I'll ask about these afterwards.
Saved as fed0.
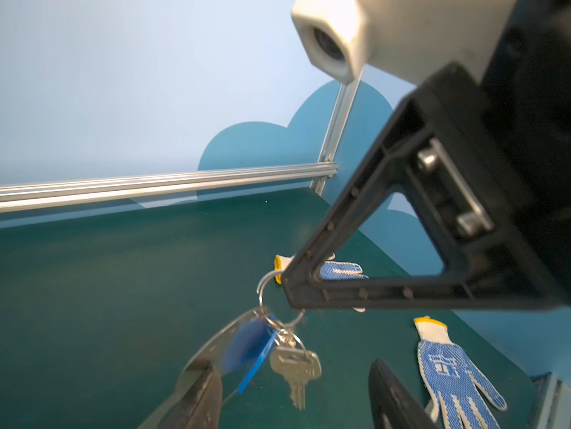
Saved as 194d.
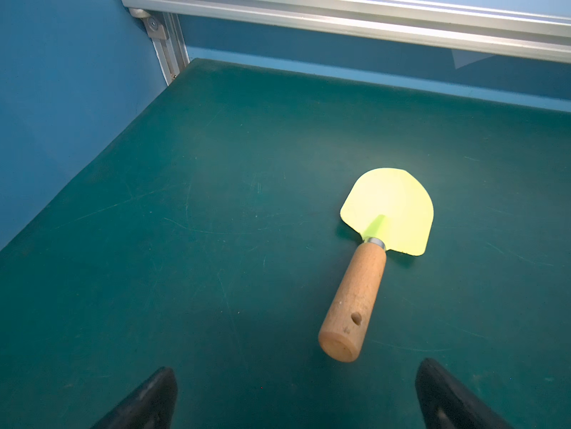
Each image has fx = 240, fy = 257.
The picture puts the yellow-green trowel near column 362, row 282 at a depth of 146 mm.
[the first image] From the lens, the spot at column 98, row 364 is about 299 mm away.
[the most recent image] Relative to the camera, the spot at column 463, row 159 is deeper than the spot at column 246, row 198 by 44 mm.
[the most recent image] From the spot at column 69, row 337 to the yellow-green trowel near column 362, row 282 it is 191 mm.
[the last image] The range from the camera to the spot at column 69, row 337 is 152 mm.
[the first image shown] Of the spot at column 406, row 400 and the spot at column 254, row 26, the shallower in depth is the spot at column 406, row 400.
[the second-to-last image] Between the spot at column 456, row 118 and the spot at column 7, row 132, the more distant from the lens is the spot at column 7, row 132.
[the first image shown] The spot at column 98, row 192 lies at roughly 464 mm from the camera.
